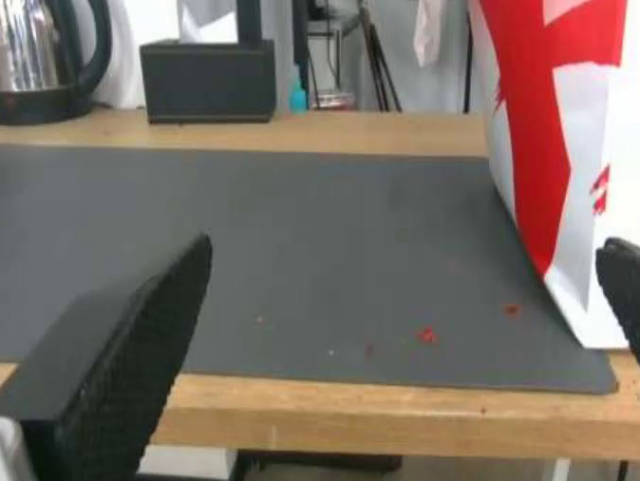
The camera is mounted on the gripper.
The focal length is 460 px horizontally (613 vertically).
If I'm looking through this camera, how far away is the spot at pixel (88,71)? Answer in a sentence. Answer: Seen from the camera, the spot at pixel (88,71) lies at a depth of 83.3 cm.
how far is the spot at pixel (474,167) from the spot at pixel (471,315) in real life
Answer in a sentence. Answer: As the crow flies, the spot at pixel (471,315) to the spot at pixel (474,167) is 30.3 cm.
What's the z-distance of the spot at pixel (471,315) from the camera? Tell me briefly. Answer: The spot at pixel (471,315) sits 28.1 cm from the camera.
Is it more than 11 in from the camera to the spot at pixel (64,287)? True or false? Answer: True.
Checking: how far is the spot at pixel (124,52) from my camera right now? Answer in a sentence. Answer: The spot at pixel (124,52) appears at a camera distance of 88.5 cm.
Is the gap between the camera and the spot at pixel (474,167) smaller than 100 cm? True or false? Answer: True.
